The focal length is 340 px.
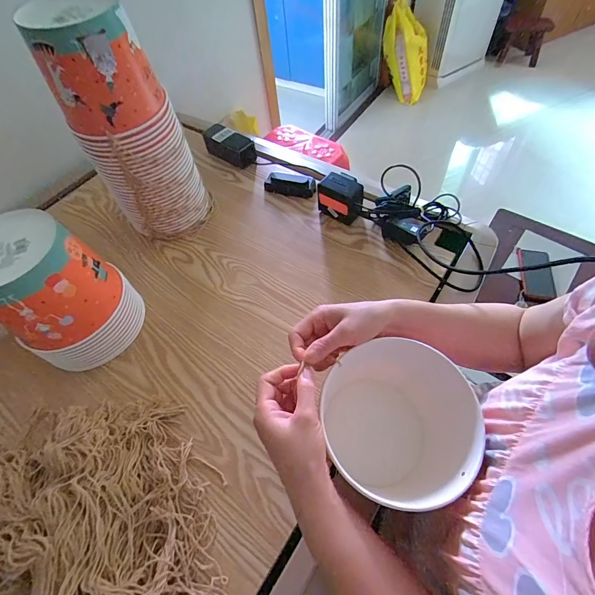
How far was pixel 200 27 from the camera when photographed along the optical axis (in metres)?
1.320

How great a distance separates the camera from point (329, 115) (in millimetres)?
2182

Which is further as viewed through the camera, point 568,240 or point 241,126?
point 241,126

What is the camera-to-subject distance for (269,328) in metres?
0.559

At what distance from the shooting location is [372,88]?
2194 millimetres

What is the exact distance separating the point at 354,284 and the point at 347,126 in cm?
206.2

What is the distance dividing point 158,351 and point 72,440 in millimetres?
161

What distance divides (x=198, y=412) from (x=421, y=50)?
2515 mm

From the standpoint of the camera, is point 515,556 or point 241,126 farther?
point 241,126

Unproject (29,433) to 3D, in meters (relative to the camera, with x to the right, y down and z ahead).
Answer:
(-0.373, 0.188, 0.482)

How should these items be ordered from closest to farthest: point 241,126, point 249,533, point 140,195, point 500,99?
1. point 249,533
2. point 140,195
3. point 241,126
4. point 500,99

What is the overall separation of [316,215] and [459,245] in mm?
272

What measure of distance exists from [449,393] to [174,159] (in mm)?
570

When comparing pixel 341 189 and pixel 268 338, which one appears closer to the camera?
pixel 268 338

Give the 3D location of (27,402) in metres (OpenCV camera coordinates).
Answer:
(-0.403, 0.155, 0.514)

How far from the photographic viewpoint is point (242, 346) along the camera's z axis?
54.7 cm

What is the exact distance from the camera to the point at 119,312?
52.4 centimetres

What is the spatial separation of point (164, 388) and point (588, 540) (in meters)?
0.483

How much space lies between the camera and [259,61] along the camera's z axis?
137.2 cm

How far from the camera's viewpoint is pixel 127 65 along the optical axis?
46.2 cm

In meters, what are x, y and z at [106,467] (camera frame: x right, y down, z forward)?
(-0.233, 0.206, 0.424)

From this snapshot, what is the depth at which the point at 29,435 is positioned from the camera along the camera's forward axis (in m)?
0.481

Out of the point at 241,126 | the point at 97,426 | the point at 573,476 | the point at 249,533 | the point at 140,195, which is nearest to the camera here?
the point at 573,476
